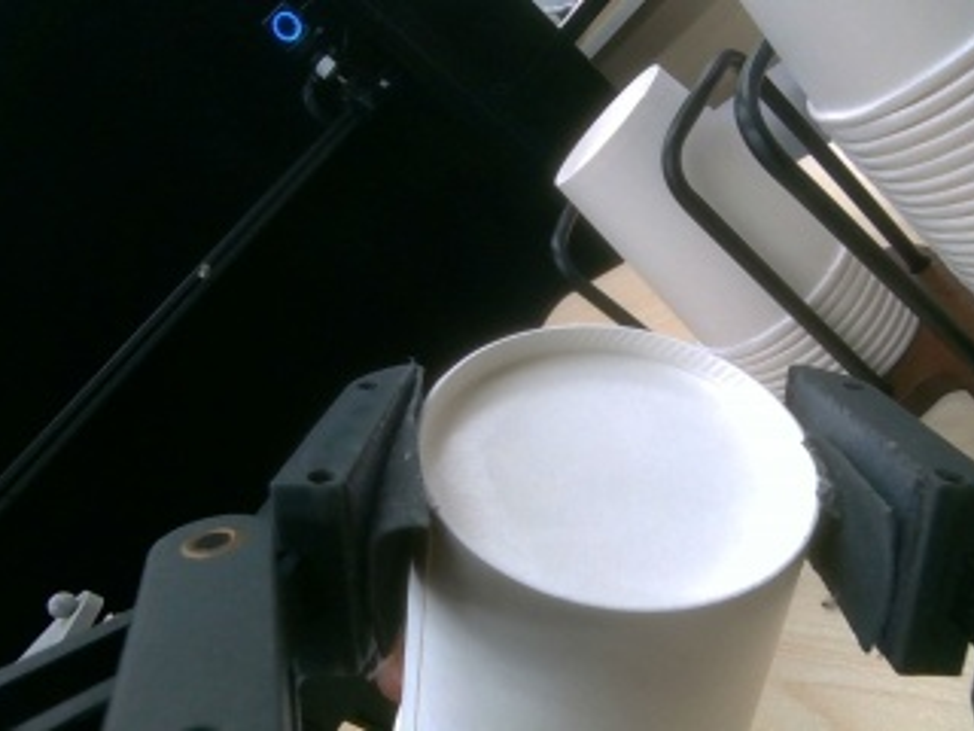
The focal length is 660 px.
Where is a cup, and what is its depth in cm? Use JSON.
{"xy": [622, 504], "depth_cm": 8.2}
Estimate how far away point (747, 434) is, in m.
0.093
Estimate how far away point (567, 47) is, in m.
1.250
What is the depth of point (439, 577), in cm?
7.8
